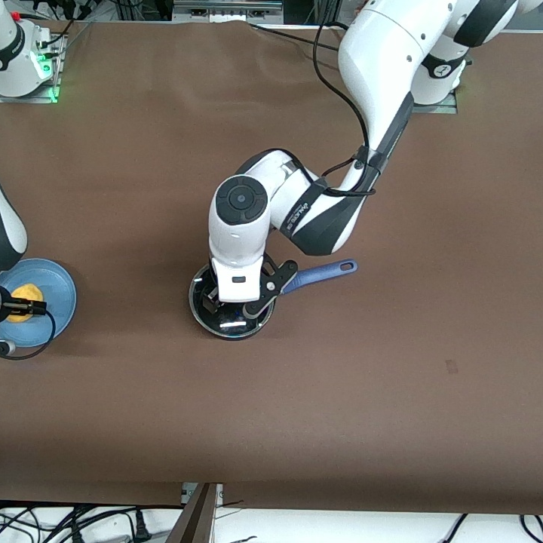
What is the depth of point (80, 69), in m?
1.286
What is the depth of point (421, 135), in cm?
122.3
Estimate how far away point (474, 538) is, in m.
0.946
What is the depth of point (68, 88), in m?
1.268
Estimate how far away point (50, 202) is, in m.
1.165
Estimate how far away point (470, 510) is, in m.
0.951
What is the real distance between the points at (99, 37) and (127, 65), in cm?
12.2
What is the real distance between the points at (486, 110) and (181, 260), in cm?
86.5
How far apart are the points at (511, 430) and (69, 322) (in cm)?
94.5
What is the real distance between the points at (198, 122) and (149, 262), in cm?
37.9
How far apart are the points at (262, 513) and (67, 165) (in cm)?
88.9
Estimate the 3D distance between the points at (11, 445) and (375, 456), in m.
0.730
